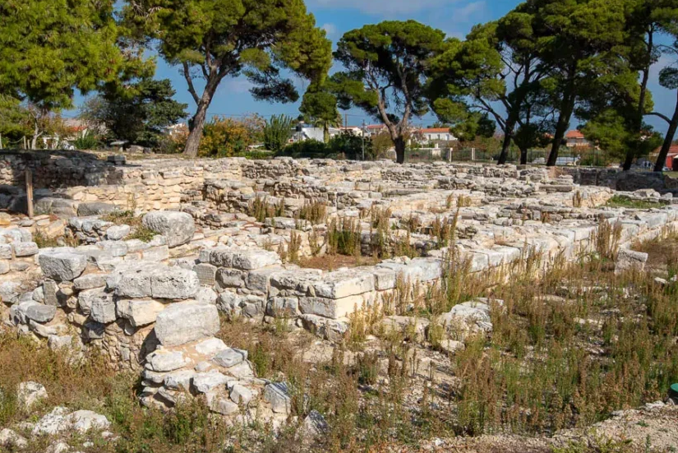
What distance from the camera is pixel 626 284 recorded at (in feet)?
29.2

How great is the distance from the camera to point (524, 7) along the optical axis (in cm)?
2954

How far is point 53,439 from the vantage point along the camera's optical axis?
14.4ft

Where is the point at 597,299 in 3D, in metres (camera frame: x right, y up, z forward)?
(3.40, -0.97, 8.30)

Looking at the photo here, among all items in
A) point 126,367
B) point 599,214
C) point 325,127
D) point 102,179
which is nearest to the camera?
point 126,367

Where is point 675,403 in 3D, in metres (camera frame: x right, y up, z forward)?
(2.88, -1.53, 5.44)

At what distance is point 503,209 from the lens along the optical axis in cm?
1431

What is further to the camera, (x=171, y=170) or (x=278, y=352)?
(x=171, y=170)

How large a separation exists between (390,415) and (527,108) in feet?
90.8

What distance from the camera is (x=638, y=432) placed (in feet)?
15.2

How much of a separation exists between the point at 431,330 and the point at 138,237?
4.76 m

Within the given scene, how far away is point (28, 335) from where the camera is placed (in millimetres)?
6644

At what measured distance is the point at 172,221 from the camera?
917 cm

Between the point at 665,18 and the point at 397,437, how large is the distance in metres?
24.3

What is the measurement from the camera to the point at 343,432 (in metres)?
4.28

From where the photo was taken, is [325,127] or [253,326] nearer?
[253,326]

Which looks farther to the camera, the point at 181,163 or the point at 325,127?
the point at 325,127

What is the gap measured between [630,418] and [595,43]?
25040mm

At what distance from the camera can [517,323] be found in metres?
7.19

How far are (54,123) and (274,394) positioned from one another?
33.4 meters

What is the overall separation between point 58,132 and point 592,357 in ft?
111

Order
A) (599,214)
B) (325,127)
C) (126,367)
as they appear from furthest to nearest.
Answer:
(325,127) → (599,214) → (126,367)

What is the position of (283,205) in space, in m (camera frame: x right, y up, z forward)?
(-1.28, 0.46, 13.72)
